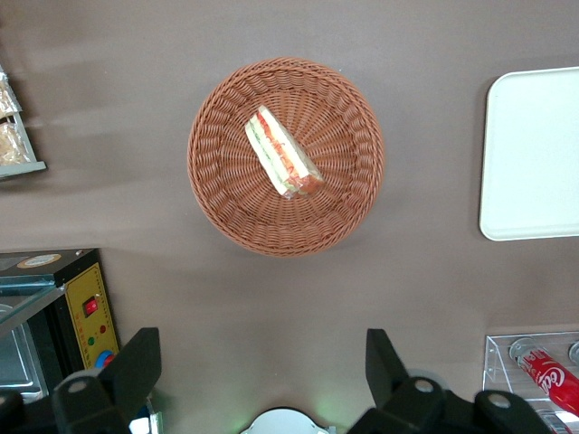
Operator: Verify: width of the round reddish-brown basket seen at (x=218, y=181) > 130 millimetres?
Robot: yes
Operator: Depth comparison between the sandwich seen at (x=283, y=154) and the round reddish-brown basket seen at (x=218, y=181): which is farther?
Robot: The round reddish-brown basket.
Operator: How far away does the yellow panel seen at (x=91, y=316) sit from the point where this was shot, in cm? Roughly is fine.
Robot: The depth is 60 centimetres.
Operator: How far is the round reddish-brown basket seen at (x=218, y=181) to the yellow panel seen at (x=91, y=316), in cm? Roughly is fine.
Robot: Around 32 centimetres.
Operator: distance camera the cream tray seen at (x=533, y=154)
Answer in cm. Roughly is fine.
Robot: Roughly 56 centimetres.
